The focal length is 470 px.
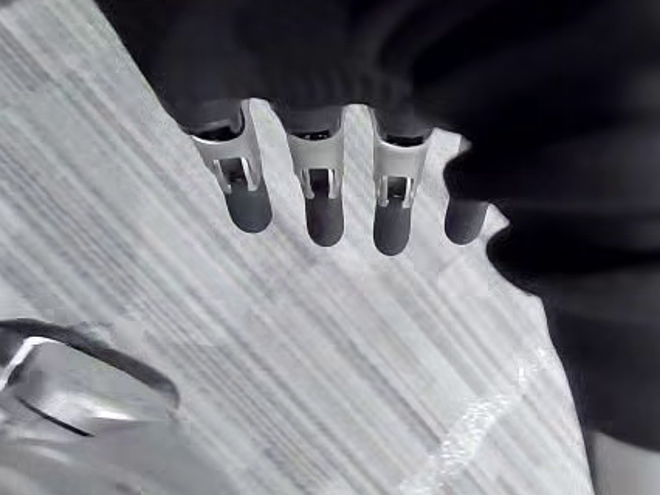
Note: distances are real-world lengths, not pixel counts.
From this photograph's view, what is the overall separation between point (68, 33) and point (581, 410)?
21.35 inches

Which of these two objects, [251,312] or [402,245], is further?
[251,312]

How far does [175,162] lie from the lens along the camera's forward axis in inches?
19.31

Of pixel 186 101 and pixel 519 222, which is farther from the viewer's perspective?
pixel 186 101

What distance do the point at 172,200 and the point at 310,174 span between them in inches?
13.85

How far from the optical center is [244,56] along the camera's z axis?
84mm

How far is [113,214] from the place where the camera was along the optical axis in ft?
1.55

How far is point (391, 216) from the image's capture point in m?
0.18

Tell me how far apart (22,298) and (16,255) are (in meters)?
0.04

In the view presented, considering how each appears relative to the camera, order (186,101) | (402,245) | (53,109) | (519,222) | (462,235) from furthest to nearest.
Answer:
(53,109), (402,245), (462,235), (186,101), (519,222)

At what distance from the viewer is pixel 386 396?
52.7cm

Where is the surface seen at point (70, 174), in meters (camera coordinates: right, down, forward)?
(-0.236, -0.065, 0.467)

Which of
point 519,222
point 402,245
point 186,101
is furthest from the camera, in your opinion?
point 402,245

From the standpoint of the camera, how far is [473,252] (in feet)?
1.88

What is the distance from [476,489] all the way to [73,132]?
0.59 m

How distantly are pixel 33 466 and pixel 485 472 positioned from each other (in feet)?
1.75

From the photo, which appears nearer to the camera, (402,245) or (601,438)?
(601,438)

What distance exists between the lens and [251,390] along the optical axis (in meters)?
0.49

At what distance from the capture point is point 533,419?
0.58 metres

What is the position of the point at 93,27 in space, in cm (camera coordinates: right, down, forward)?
(-21.9, -20.4, 48.6)

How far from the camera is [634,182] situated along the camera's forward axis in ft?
0.17

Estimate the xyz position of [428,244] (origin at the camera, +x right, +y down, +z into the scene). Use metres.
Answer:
(0.119, -0.002, 0.556)

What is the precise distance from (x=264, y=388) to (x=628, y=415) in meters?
0.46
